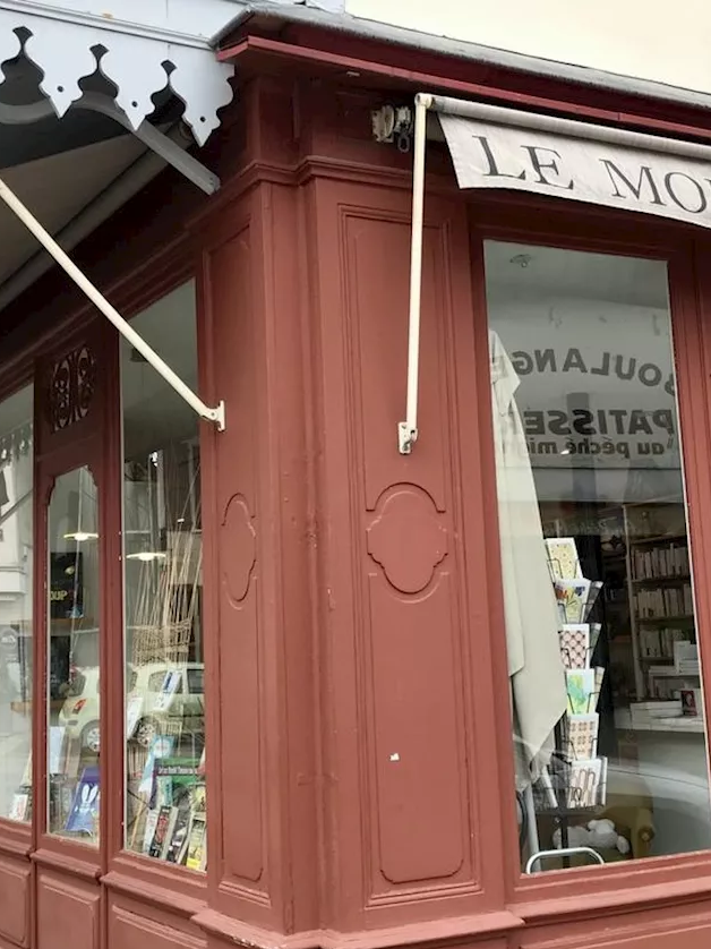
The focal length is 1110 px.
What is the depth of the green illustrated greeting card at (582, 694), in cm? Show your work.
Endpoints: (582, 668), (582, 714)
Physical size ≈ 17.7 cm
Apparent size = 714 - 668 = 46 px
Distance from the camera = focal length × physical size / apparent size = 1110 × 17.7 / 46 = 427.1 cm
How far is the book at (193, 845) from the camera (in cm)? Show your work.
Endpoints: (204, 812), (193, 870)
Physical size ≈ 23.3 cm
Apparent size = √((204 - 193)² + (870 - 812)²) = 59 px
Distance from the camera = focal length × physical size / apparent size = 1110 × 23.3 / 59 = 438.4 cm
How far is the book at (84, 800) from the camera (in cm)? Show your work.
Endpoints: (96, 764), (79, 836)
Physical size ≈ 35.1 cm
Apparent size = √((96 - 79)² + (836 - 764)²) = 74 px
Distance from the camera = focal length × physical size / apparent size = 1110 × 35.1 / 74 = 526.5 cm
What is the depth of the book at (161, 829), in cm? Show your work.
Endpoints: (167, 806), (153, 857)
Physical size ≈ 22.0 cm
Apparent size = √((167 - 153)² + (857 - 806)²) = 53 px
Distance from the camera = focal length × physical size / apparent size = 1110 × 22.0 / 53 = 460.8 cm
